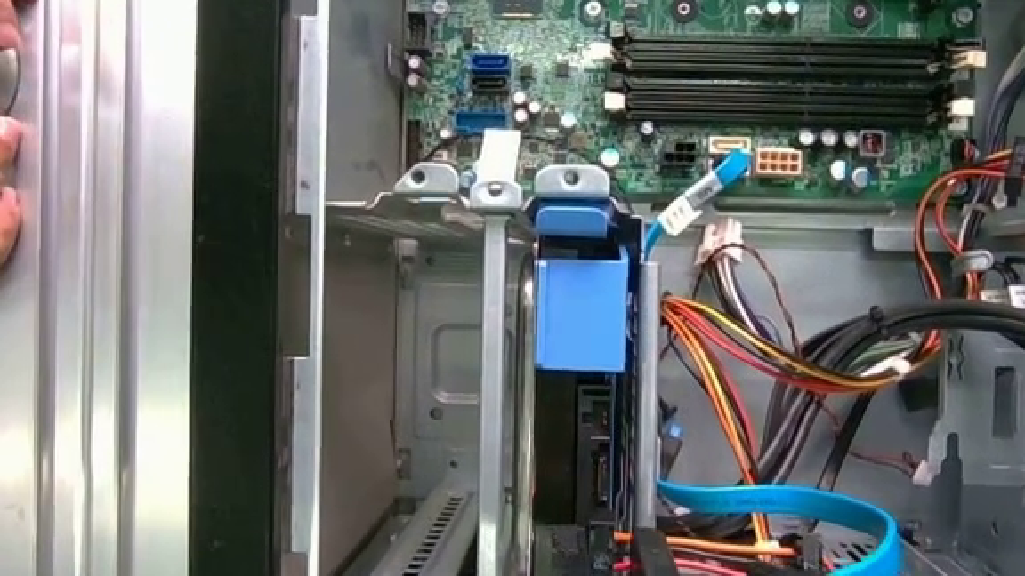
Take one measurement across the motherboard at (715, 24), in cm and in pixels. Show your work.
Real size ≈ 24.3 cm
Edges: (407, 17), (978, 30)
Apparent size = √((978 − 407)² + (30 − 17)²) = 571 px
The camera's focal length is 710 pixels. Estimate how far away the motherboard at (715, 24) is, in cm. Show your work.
Distance = focal length × real size ÷ apparent size = 710 × 24.3 ÷ 571 = 30.2 cm
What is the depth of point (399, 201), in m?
0.17
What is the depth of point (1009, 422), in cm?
25.7
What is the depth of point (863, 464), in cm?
31.6
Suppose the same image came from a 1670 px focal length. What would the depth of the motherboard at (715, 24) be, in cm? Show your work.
Distance = focal length × real size ÷ apparent size = 1670 × 24.3 ÷ 571 = 71.1 cm
